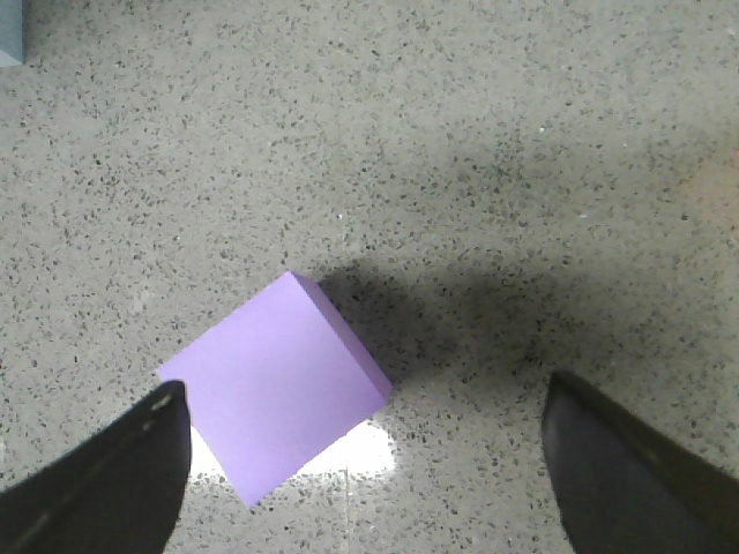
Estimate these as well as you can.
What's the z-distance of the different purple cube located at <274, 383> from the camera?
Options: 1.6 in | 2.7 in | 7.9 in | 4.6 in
7.9 in

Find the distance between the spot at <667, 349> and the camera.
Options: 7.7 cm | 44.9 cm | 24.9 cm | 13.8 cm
24.9 cm

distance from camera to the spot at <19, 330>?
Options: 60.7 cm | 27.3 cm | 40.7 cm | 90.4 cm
27.3 cm

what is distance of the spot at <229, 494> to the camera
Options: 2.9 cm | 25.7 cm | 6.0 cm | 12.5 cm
25.7 cm

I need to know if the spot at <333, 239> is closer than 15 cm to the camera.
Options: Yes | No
No

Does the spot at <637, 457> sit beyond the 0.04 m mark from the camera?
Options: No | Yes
Yes

